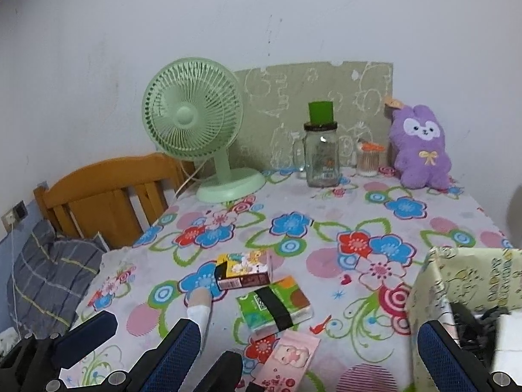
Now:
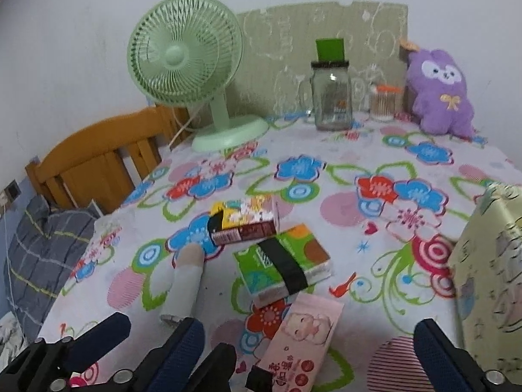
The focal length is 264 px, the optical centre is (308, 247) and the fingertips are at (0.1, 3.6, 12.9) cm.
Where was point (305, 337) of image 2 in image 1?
[289, 362]
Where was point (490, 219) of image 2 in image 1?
[427, 276]
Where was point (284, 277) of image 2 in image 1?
[274, 317]
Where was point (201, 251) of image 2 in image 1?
[208, 294]
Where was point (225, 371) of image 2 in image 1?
[229, 381]
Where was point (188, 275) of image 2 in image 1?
[199, 313]
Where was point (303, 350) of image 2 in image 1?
[287, 372]
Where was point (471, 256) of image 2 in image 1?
[417, 303]
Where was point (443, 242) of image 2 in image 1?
[406, 289]
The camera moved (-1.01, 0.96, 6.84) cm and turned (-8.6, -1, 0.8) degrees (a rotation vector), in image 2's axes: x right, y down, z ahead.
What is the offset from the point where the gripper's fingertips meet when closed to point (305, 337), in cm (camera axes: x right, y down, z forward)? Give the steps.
In image 1: (289, 362)
Lens distortion: too large to triangulate
Estimated depth ≈ 18.1 cm
Right of the camera ≈ -0.2 cm
Down from the camera ≈ 6.4 cm
From the fingertips = (right, down, depth) − fingertips = (-0.2, 6.4, 18.1) − (0.1, 3.6, 12.9) = (-0.3, 2.8, 5.2) cm
Between the fingers? no
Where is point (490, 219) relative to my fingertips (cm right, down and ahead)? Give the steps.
In image 1: (427, 276)
Lens distortion: too large to triangulate
Estimated depth ≈ 13.6 cm
Right of the camera ≈ 11.4 cm
Down from the camera ≈ -1.7 cm
From the fingertips = (right, down, depth) − fingertips = (11.4, -1.7, 13.6) − (0.1, 3.6, 12.9) = (11.3, -5.3, 0.7) cm
Between the fingers? no
